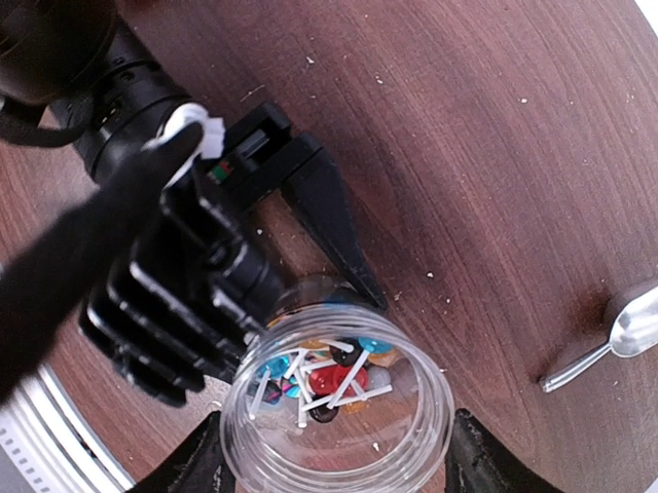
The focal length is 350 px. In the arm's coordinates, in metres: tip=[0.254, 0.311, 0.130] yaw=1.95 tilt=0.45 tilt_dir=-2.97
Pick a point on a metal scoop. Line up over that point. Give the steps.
Metal scoop: at (631, 312)
Going straight down, the gripper lands at: (328, 375)
Offset right in the picture ≈ 0.249 m
Offset up in the picture ≈ -0.002 m
Picture right, in the arm's axes = (cos(yaw), sin(yaw)) = (cos(1.95), sin(1.95)) = (-0.370, 0.929)
Picture up, in the arm's axes = (-sin(yaw), cos(yaw)) = (-0.929, -0.370)
Move = offset right × picture right + offset up × picture up = 0.249 × (-0.370, 0.929) + (-0.002) × (-0.929, -0.370) = (-0.090, 0.232) m
New position = tip + move = (0.254, 0.311) + (-0.090, 0.232) = (0.164, 0.543) m
Distance to move = √((-0.090)² + 0.232²) = 0.249 m
Lined up before the move (within 0.02 m)? 0.249 ≥ 0.02, so no
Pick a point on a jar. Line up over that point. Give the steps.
Jar: at (377, 437)
Going straight down, the gripper lands at: (328, 375)
Offset right in the picture ≈ 0.036 m
Offset up in the picture ≈ -0.074 m
Picture right, in the arm's axes = (cos(yaw), sin(yaw)) = (cos(1.95), sin(1.95)) = (-0.370, 0.929)
Picture up, in the arm's axes = (-sin(yaw), cos(yaw)) = (-0.929, -0.370)
Move = offset right × picture right + offset up × picture up = 0.036 × (-0.370, 0.929) + (-0.074) × (-0.929, -0.370) = (0.055, 0.061) m
New position = tip + move = (0.254, 0.311) + (0.055, 0.061) = (0.309, 0.372) m
Distance to move = √(0.055² + 0.061²) = 0.082 m
Lined up before the move (within 0.02 m)? 0.082 ≥ 0.02, so no
